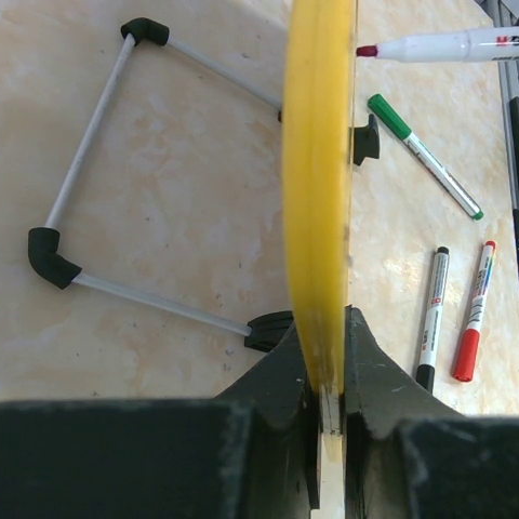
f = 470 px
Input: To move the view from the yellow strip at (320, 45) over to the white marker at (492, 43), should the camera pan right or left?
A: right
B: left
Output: A: right
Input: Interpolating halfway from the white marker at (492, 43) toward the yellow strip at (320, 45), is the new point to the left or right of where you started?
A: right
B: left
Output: B: left
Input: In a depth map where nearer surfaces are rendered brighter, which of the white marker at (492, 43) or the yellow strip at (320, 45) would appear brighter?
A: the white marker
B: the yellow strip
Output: B: the yellow strip
